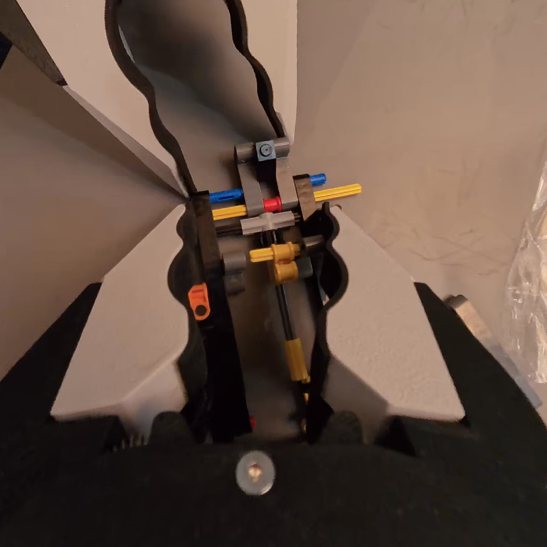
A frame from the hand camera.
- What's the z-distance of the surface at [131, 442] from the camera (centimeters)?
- About 6.8cm.
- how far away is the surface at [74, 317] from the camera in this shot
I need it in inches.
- About 3.1in.
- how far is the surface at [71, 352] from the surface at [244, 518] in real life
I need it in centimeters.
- About 4.8cm.
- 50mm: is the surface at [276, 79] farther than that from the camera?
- Yep.
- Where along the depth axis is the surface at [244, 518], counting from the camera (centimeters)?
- About 4.8cm.
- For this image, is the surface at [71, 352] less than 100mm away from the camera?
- Yep.
